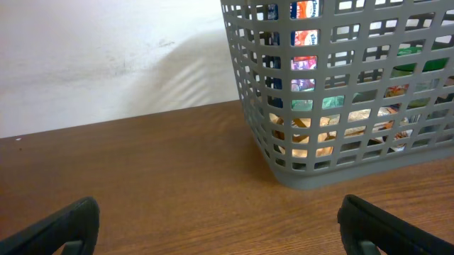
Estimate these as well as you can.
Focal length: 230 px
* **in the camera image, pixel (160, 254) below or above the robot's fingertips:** below
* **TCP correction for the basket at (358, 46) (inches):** right by 4.6, then up by 1.9
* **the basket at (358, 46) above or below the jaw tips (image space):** above
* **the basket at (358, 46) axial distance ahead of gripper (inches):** 5.7
